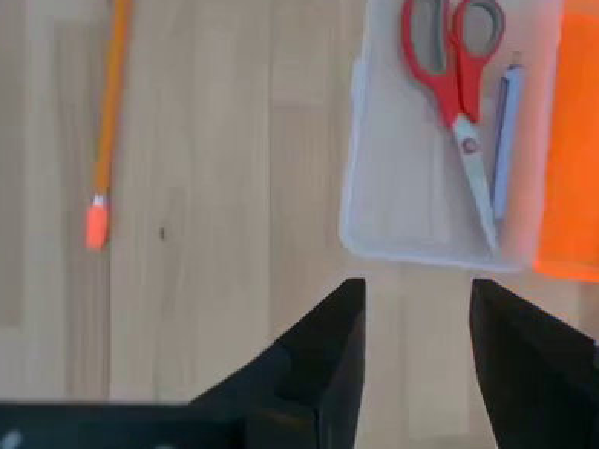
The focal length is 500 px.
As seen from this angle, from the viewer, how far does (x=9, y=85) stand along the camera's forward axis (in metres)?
0.315

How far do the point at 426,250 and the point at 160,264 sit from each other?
175 millimetres

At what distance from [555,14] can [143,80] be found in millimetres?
285

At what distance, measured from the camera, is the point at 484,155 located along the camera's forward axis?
34.1cm

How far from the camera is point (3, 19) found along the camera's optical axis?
315 mm

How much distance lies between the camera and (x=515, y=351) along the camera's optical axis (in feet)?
0.245

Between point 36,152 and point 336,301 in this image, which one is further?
point 36,152

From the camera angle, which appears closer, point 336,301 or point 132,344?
point 336,301

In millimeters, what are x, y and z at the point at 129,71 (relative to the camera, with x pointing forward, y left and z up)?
(322, 103, 94)

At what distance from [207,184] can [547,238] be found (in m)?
0.245

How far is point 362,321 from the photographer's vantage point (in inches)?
3.56

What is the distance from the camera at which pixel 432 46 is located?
33.9 cm

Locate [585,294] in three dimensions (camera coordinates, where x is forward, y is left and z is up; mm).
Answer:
(356, -220, -55)

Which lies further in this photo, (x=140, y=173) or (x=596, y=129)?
(x=596, y=129)

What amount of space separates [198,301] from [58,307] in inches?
3.13

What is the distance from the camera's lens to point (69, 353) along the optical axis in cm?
31.9

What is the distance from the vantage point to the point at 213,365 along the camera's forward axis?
12.88 inches

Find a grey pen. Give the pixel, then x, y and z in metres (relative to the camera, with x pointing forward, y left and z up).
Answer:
(507, 141), at (0.336, -0.148, 0.059)
